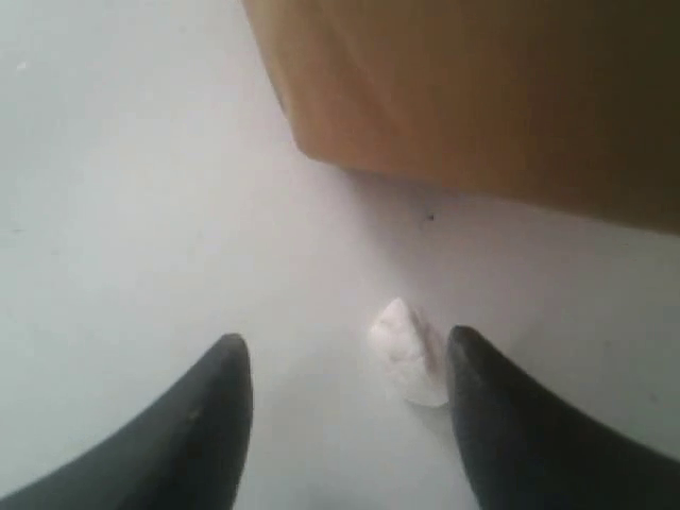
The camera sees the surface at column 151, row 339 at a depth of 6 in.
The segment joining the surface at column 369, row 426 and the surface at column 188, row 225 has a length of 3 in.
The range from the camera to the surface at column 276, row 184 is 6 in.
Along the camera's viewing axis, the surface at column 369, row 426 is 5 in out.
From the viewpoint of this photo, the surface at column 317, row 243 is 6 in away.
Looking through the camera, the surface at column 77, row 190 is about 6 in away.
Along the camera's viewing axis, the surface at column 188, row 225 is 6 in out.
The 3D distance between the surface at column 151, row 339 and the surface at column 276, row 184 comes to 2 in.
